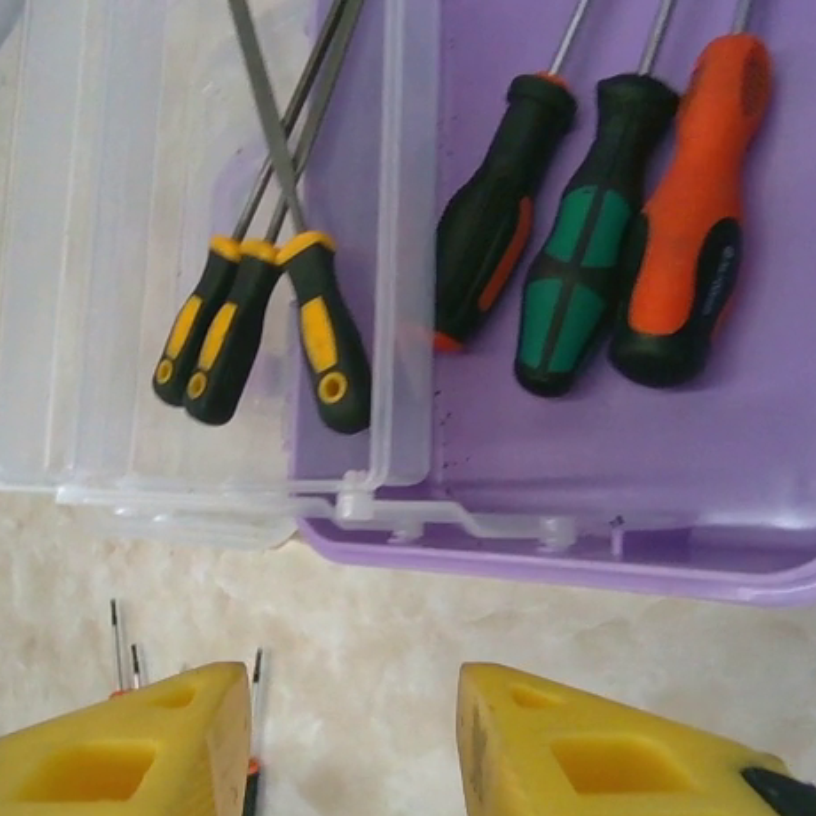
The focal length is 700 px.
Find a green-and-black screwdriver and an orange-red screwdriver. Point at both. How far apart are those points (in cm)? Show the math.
Green-and-black screwdriver: at (584, 247), depth ≈ 20.9 cm
Orange-red screwdriver: at (698, 213), depth ≈ 18.9 cm
Offset across the image ≈ 2.5 cm
Depth offset = 20.9 − 18.9 = 2.0 cm
Distance = √(offset across the image² + depth offset²) = √(2.5² + 2.0²) = 3.2 cm
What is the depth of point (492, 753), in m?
0.075
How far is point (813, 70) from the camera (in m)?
0.197
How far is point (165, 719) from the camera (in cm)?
7.4
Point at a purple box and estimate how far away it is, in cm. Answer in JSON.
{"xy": [786, 479], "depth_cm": 19.2}
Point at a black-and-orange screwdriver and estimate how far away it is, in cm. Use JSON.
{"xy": [499, 206], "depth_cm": 23.4}
